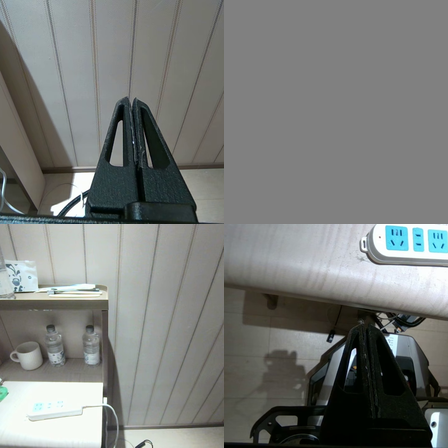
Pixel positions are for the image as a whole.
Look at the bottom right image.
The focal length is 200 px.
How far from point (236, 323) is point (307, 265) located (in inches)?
34.63

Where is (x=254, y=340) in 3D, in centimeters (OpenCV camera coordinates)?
(-41.8, 2.2, 106.1)

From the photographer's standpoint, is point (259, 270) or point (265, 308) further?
point (265, 308)

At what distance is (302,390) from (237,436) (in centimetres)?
41.5

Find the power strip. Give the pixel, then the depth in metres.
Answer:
(418, 244), 0.282 metres

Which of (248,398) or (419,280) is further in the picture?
(248,398)

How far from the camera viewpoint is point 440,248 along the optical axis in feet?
0.95

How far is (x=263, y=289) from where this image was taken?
0.31 meters

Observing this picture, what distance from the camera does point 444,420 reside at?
0.38 metres

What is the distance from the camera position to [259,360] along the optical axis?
1073 millimetres

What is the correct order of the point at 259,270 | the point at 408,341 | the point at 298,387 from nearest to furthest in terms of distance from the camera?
1. the point at 259,270
2. the point at 408,341
3. the point at 298,387

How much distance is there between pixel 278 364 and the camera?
1091 mm

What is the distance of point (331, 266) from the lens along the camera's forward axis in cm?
29.6

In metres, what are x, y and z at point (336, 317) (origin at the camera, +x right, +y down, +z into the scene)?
(0.004, -0.103, 1.120)

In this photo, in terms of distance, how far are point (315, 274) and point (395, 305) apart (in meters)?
0.14

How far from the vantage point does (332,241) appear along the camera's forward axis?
11.59 inches

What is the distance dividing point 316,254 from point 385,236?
0.325 ft

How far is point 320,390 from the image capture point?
0.91 meters
